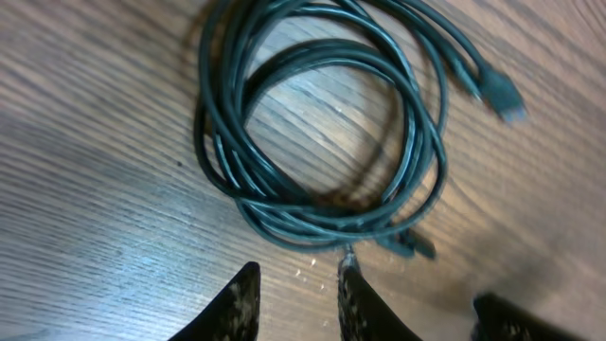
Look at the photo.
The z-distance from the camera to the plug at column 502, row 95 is 0.185 metres.
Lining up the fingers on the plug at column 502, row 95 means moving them 0.121 metres right and 0.032 metres up.
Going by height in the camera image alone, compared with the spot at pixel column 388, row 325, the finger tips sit higher.
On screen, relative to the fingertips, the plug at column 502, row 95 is higher.
